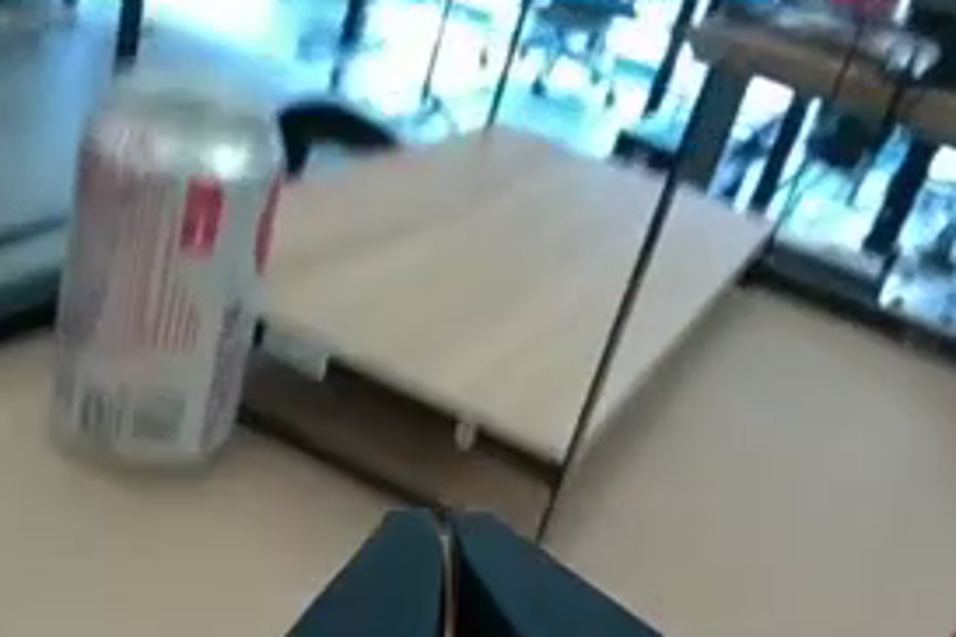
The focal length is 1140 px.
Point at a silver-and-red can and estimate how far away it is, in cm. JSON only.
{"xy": [180, 162], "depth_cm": 34.5}
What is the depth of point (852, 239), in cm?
81.8
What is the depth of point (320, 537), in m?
0.396
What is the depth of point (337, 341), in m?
0.418
